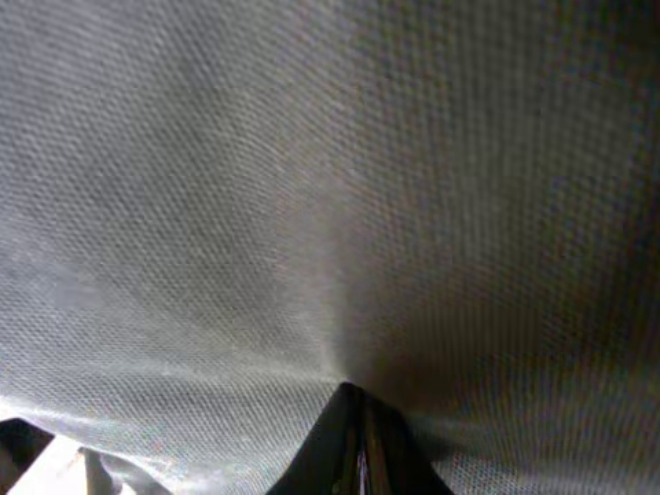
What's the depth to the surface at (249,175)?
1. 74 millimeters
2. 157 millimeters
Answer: 1
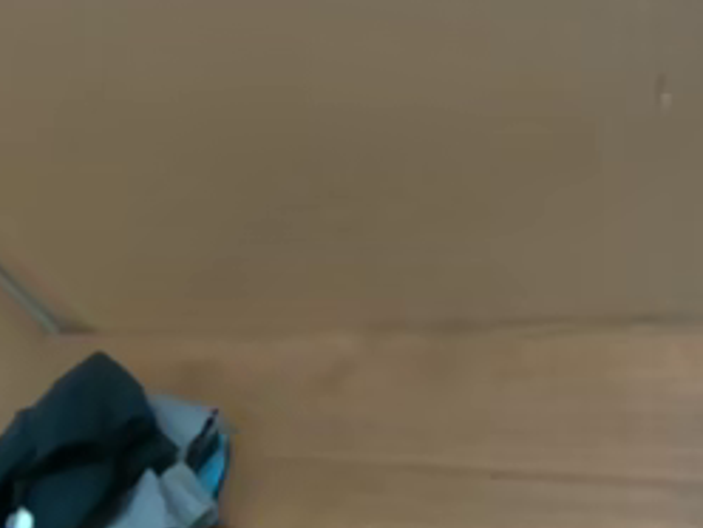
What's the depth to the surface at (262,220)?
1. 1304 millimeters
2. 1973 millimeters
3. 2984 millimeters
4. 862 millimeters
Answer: 4
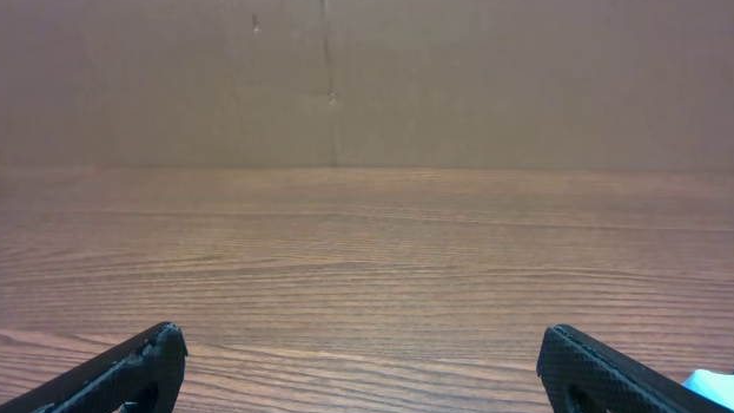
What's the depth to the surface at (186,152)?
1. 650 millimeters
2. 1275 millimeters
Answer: 1
